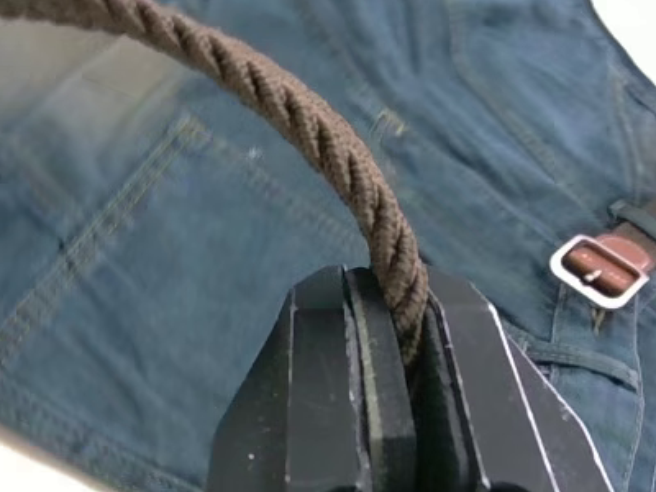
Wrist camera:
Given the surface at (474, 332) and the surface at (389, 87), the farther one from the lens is the surface at (389, 87).
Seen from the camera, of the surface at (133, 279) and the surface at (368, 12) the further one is the surface at (368, 12).
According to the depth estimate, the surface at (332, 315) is 2.8 in from the camera.
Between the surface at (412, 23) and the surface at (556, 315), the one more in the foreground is the surface at (556, 315).
